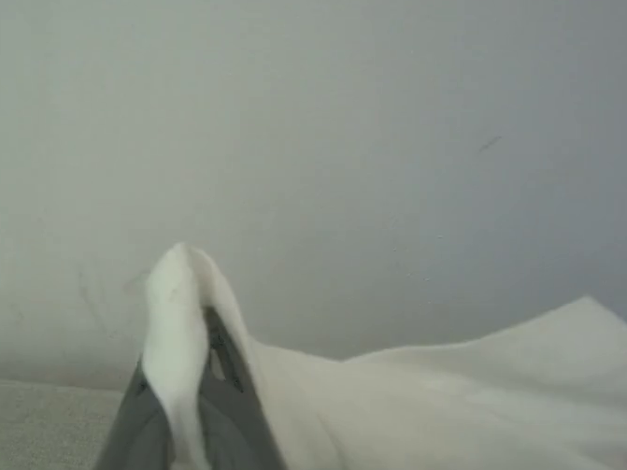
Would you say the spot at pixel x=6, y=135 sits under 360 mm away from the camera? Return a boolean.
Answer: True
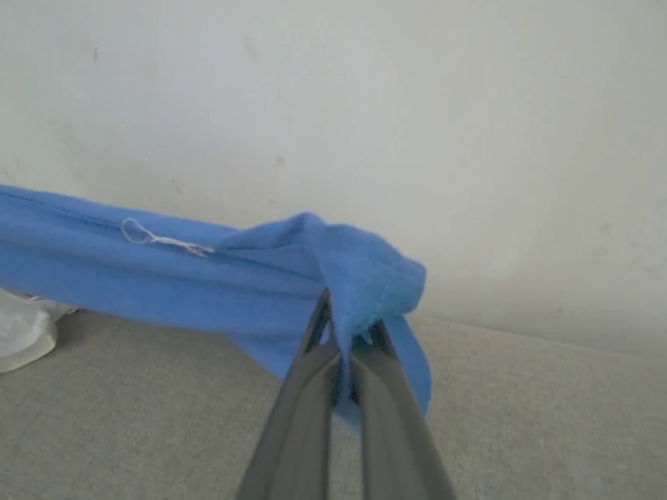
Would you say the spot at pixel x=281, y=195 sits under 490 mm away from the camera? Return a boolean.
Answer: True
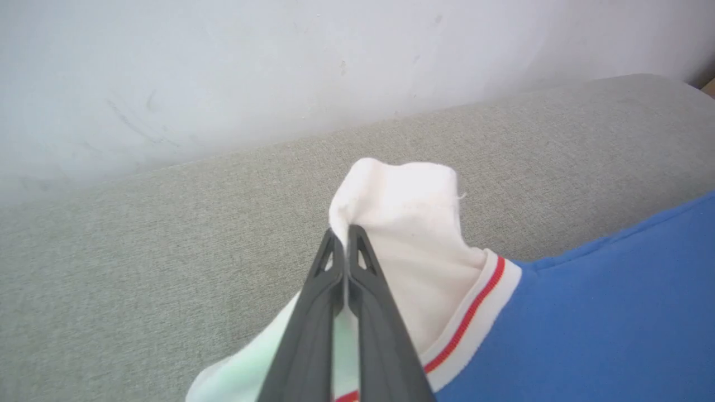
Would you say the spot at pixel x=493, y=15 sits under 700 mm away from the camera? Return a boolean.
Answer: True
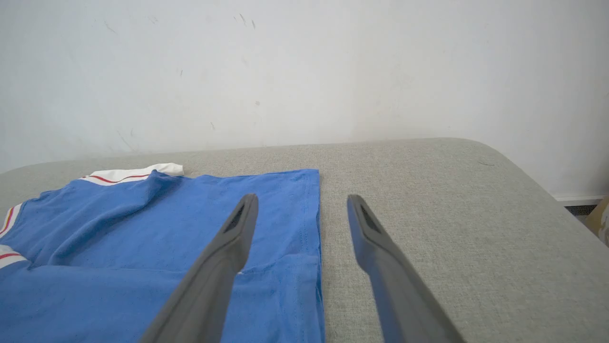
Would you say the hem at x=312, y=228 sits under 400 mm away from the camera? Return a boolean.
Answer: True
